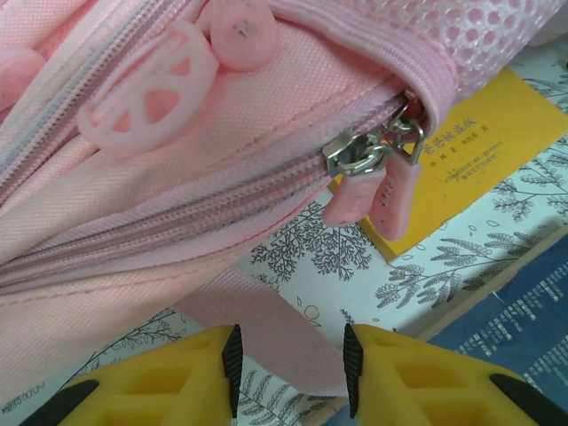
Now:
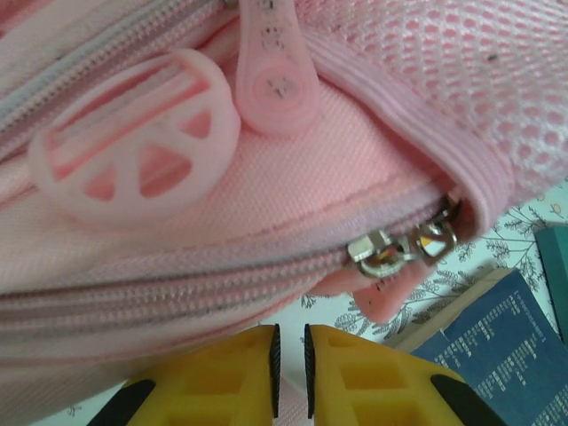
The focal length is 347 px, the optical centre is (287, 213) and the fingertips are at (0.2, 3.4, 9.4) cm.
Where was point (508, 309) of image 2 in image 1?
out of view
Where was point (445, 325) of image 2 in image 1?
[498, 287]
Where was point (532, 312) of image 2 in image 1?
out of view
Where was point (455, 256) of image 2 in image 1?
[509, 217]
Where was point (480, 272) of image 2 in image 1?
[542, 231]
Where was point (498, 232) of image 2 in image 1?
[561, 186]
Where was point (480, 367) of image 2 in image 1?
[548, 332]
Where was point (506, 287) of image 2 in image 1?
out of view
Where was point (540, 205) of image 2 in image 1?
out of view
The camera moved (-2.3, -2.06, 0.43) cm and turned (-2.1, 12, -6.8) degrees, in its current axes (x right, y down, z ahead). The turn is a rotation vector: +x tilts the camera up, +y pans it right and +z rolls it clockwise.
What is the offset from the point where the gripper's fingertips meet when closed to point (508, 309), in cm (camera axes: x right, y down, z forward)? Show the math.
Match in image 1: out of view, so can't triangulate
Estimated depth ≈ 20.2 cm
Right of the camera = (x − centre x) × depth / focal length = (508 − 287) × 20.2 / 347 = 12.9 cm
Down from the camera = (y − centre y) × depth / focal length = (309 − 213) × 20.2 / 347 = 5.6 cm
From the fingertips = (right, down, depth) − fingertips = (12.9, 5.6, 20.2) − (0.2, 3.4, 9.4) = (12.7, 2.2, 10.8) cm
Between the fingers? no
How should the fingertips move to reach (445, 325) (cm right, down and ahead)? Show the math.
Match in image 1: (498, 287)
Lens distortion: small
Corrected for the turn = (498, 287) rotated by (2.1, -12, 6.8) degrees = (399, 286)
Parallax in x = 399 − 445 = -46 px
Pixels from centre = 399 − 287 = 112 px
Depth = (focal length × move right − pixels from centre × move ahead) / parallax = (347 × (-2.3) − 112 × 0.43) / (-46) = (-798.1 − 48.16) / (-46) = -846.26 / (-46) = 18.4 cm
Right of the camera = (x − centre x) × depth / focal length = (445 − 287) × 18.4 / 347 = 8.4 cm
Down from the camera = (y − centre y) × depth / focal length = (325 − 213) × 18.4 / 347 = 5.9 cm
From the fingertips = (right, down, depth) − fingertips = (8.4, 5.9, 18.4) − (0.2, 3.4, 9.4) = (8.2, 2.5, 9.0) cm
Between the fingers? no
